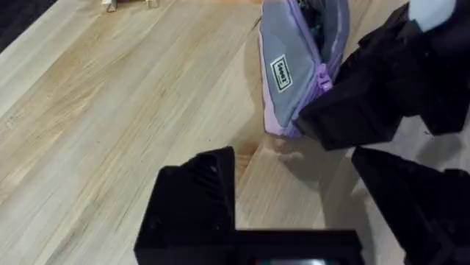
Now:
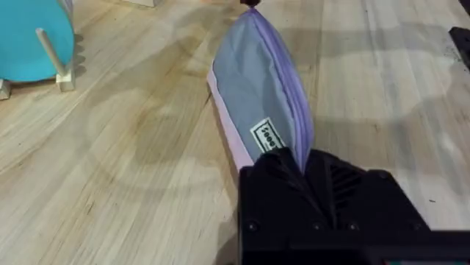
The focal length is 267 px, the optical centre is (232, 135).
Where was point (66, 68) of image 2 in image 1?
out of view
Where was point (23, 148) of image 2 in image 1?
[124, 48]
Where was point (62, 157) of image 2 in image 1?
[148, 57]
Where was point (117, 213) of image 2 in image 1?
[178, 98]
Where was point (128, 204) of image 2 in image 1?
[186, 94]
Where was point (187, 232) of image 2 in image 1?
[221, 118]
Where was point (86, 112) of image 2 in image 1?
[164, 26]
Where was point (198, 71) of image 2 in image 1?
out of view
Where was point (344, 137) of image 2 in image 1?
hidden
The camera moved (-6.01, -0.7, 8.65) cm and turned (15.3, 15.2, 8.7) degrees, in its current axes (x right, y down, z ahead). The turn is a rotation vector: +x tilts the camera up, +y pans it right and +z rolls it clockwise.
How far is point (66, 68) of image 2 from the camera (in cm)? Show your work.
Match in image 1: out of view, so can't triangulate
Depth by eye: about 31.4 cm
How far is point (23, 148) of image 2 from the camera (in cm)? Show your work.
Match in image 1: (124, 48)
Lens distortion: small
Without the rotation = (124, 48) rotated by (-15.3, -15.2, -8.7) degrees = (28, 139)
Disparity in y = 139 - 148 = -9 px, too small to triangulate
Depth by eye: about 26.5 cm
